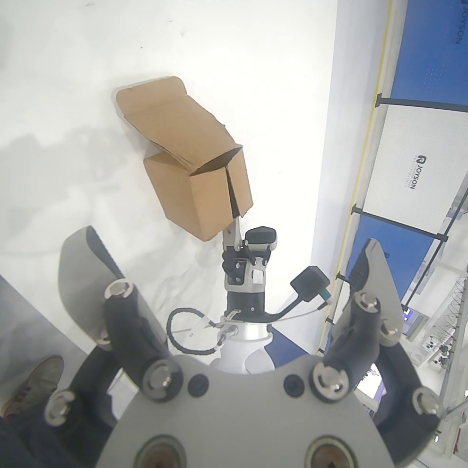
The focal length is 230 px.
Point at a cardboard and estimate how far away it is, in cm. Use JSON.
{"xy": [198, 177], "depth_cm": 21.1}
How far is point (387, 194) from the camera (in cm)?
291.0
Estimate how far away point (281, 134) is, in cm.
41.5
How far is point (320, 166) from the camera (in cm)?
58.4
